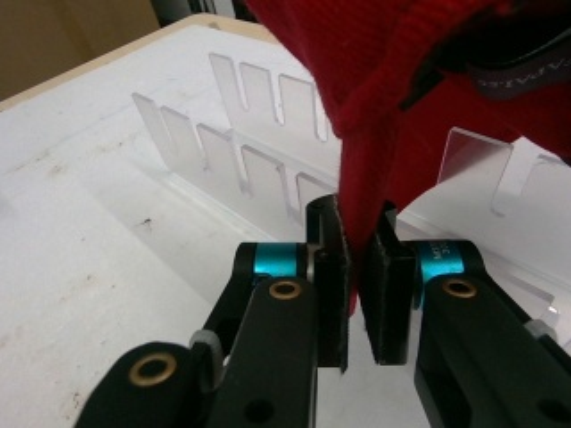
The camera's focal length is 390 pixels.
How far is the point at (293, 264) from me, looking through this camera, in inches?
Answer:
3 inches.
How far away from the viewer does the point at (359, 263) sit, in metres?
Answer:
0.09 metres.
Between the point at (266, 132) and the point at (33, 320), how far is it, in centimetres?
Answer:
19 centimetres.
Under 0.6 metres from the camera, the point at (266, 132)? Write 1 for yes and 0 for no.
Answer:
1
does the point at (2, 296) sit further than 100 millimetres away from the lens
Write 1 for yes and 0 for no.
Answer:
1
